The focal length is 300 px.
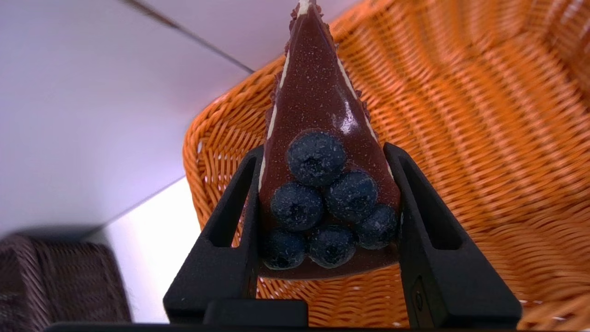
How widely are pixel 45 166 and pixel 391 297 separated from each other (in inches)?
10.90

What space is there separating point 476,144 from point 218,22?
197 mm

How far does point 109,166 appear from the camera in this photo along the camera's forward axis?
270 millimetres

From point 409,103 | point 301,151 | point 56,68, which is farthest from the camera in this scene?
point 409,103

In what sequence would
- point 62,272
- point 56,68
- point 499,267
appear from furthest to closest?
point 62,272
point 499,267
point 56,68

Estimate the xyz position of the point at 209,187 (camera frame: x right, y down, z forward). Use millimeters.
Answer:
(-68, 16, 234)

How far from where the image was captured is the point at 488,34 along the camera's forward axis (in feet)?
0.702

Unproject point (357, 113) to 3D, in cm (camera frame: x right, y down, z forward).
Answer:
(2.0, -1.8, 10.0)

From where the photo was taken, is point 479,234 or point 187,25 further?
point 479,234

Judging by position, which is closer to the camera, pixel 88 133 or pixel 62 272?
pixel 88 133

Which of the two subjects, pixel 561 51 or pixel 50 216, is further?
pixel 50 216

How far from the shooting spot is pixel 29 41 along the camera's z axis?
13.1 cm

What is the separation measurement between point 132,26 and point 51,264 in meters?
0.301

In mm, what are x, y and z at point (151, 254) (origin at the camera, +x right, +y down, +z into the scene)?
(-183, 109, 374)

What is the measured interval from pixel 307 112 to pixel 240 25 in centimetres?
10.1

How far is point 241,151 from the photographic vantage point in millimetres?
262

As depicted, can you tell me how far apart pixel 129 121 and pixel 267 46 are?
114mm

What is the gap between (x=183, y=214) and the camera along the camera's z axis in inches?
13.81

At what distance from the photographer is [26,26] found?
125 mm

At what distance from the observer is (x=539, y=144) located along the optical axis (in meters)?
0.205

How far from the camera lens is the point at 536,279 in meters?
0.156

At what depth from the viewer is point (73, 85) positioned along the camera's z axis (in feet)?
0.542

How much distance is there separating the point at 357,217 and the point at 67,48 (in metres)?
0.155
